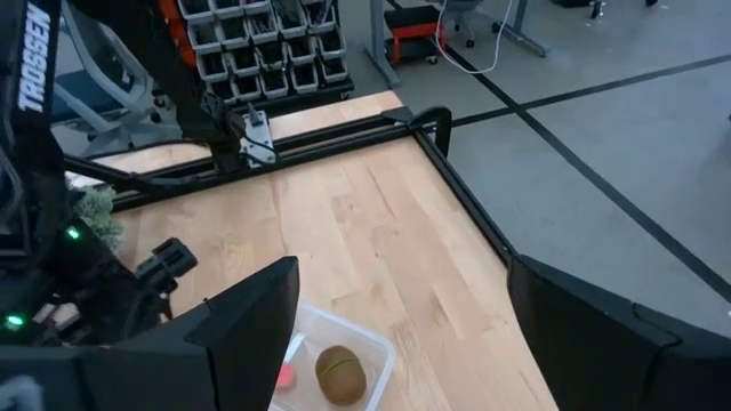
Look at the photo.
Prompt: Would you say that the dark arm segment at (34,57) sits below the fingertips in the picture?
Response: No

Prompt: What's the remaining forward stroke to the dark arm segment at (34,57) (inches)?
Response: About 9.8 in

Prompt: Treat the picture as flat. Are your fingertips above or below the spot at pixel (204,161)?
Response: Below

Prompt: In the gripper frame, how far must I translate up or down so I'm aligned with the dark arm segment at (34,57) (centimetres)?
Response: Up by 6.5 cm

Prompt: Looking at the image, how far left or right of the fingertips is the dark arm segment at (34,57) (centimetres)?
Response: Left by 30.1 cm

